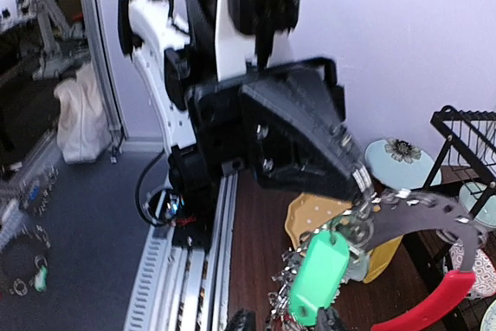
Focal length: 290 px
**Question:** Which word wrongly describes where the green tag at column 324, row 265 is relative to the curved red clip, right or left?
**Answer:** right

**Question:** To grab the curved red clip from the side while staying clear of the green tag at column 324, row 265, approach from its right or left side, camera's view?
**Answer:** right

